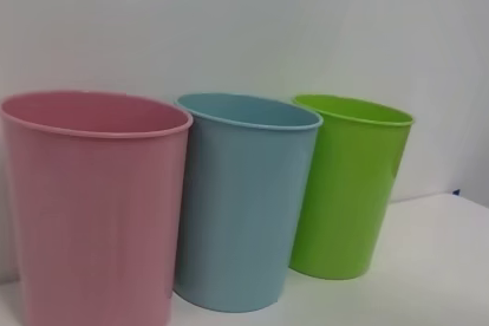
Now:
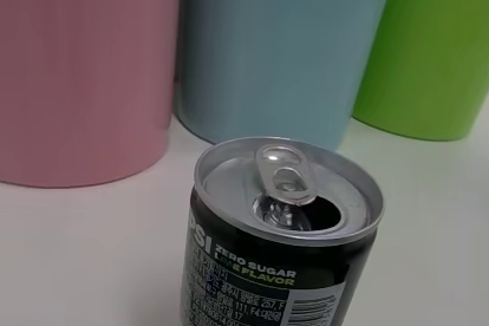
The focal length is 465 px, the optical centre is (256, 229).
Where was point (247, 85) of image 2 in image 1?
[221, 270]
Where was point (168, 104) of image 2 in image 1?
[172, 289]
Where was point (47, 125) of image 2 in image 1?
[108, 321]
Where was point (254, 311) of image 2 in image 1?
out of view
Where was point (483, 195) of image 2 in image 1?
[379, 320]
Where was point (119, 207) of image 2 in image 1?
out of view
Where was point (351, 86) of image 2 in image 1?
[286, 260]
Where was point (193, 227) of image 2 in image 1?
out of view
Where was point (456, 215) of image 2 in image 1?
out of view
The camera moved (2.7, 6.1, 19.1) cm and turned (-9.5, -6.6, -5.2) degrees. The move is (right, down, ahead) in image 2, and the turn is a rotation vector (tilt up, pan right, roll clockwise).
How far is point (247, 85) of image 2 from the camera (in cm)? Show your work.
Same point in image 1: (221, 270)
Lens distortion: small
With the camera's turn undone = (221, 270) rotated by (9.5, 6.6, 5.2) degrees = (275, 192)
Disparity in y = 192 − 85 = 107 px
Pixels from centre = 192 − 229 = -37 px
Depth = (focal length × move down − pixels from centre × move ahead) ÷ disparity = (465 × 6.1 − (-37) × 19.1) ÷ 107 = (2836.5 − (-706.7)) ÷ 107 = 3543.2 ÷ 107 = 33.1 cm
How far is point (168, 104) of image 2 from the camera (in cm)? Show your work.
Same point in image 1: (172, 289)
Lens distortion: small
With the camera's turn undone = (172, 289) rotated by (9.5, 6.6, 5.2) degrees = (225, 206)
Disparity in y = 206 − 104 = 102 px
Pixels from centre = 206 − 229 = -23 px
Depth = (focal length × move down − pixels from centre × move ahead) ÷ disparity = (465 × 6.1 − (-23) × 19.1) ÷ 102 = (2836.5 − (-439.3)) ÷ 102 = 3275.8 ÷ 102 = 32.1 cm
